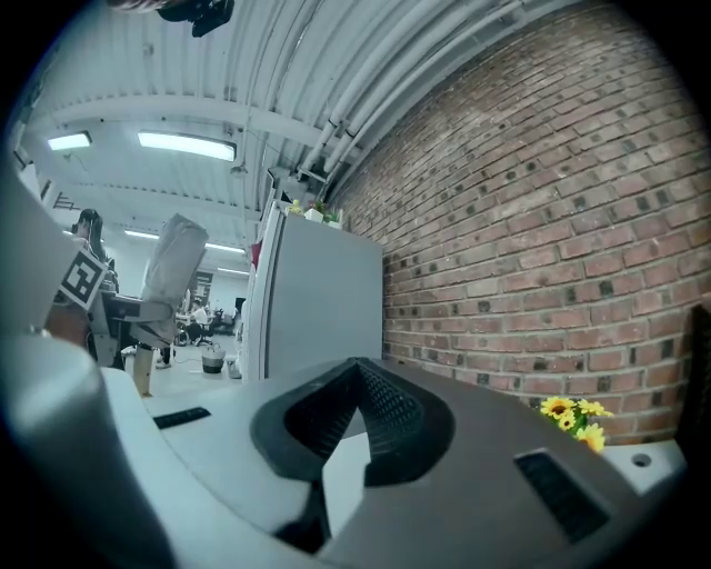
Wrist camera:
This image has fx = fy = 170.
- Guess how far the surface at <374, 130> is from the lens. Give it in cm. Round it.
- The camera is 120 centimetres from the surface at <374, 130>.
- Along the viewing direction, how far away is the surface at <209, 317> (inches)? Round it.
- 174 inches from the camera.
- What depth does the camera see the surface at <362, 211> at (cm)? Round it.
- Estimated at 127 centimetres.
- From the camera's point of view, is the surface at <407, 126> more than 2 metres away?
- no
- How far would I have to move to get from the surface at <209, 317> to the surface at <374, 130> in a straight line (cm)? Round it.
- 656 centimetres
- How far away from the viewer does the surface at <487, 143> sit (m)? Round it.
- I'd say 0.47 metres.
